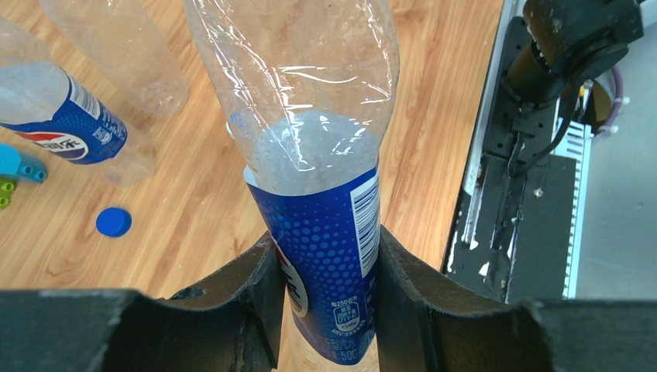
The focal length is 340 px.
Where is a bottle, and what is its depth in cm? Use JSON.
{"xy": [51, 111], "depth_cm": 23.0}
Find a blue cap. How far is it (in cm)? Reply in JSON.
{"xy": [112, 221], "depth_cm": 33.6}
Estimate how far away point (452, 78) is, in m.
0.41
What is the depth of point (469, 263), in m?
0.34
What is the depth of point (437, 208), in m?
0.36
